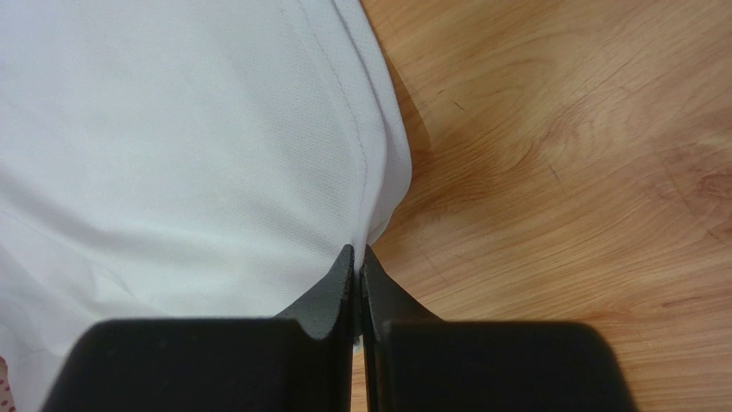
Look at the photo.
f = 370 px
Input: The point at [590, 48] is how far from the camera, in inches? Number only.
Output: 4.4
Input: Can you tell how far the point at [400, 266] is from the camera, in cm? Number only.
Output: 17.5
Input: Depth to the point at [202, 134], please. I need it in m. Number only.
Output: 0.174
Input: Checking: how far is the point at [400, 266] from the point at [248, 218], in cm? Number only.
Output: 7.9
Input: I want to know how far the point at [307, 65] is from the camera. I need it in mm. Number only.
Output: 142
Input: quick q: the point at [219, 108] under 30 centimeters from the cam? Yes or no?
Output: yes
